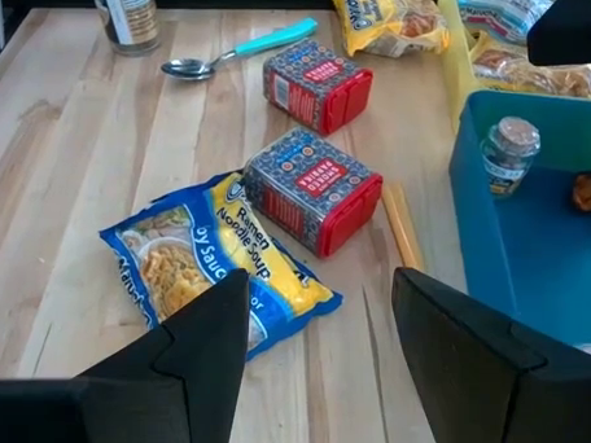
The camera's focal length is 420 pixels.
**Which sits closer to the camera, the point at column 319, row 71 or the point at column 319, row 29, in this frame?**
The point at column 319, row 71

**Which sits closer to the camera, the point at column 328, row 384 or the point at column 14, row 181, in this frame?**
The point at column 328, row 384

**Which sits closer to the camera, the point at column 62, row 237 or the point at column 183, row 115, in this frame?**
The point at column 62, row 237

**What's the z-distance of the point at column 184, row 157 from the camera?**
372 mm

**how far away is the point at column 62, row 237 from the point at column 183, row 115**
160 mm

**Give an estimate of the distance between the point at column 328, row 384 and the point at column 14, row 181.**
300 mm

